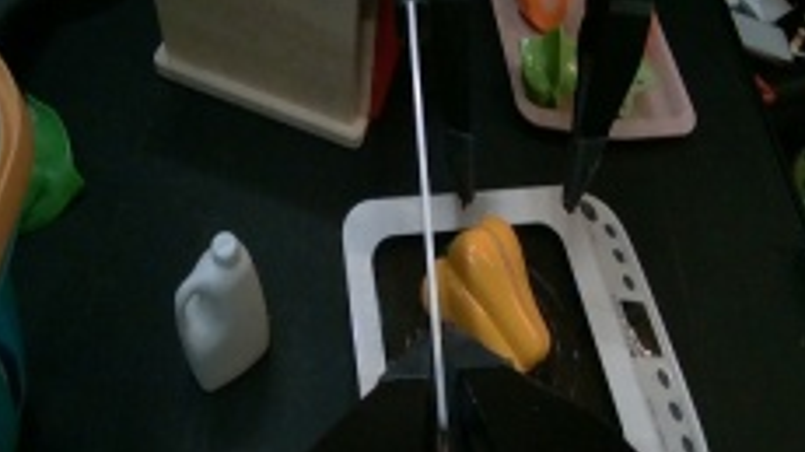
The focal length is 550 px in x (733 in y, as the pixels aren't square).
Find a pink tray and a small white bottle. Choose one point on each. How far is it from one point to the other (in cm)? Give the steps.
Pink tray: at (663, 110), depth ≈ 40.5 cm
Small white bottle: at (218, 306), depth ≈ 24.3 cm
Offset across the image ≈ 28.5 cm
Depth offset = 40.5 - 24.3 = 16.2 cm
Straight-line distance = √(offset across the image² + depth offset²) = √(28.5² + 16.2²) = 32.8 cm
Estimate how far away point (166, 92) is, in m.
0.355
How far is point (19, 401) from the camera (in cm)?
24.3
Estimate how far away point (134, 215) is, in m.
0.311
